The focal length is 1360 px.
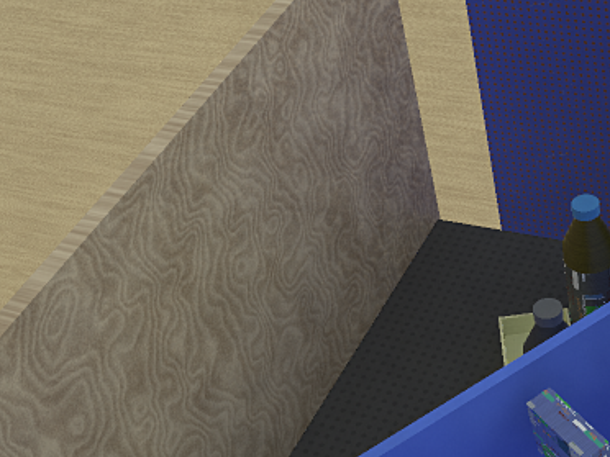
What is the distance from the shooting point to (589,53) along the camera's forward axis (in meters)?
1.750

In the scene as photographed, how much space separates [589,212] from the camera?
4.775 ft

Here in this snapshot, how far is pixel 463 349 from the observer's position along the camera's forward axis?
1.606 metres

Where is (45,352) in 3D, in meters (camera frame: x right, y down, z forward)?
(-0.216, 0.104, 1.137)

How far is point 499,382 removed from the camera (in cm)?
125.8

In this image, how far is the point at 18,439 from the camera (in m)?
1.125

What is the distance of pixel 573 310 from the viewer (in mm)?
1551

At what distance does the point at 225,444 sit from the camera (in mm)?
1417

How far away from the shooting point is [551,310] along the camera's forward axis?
4.460ft

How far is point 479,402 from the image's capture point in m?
1.257
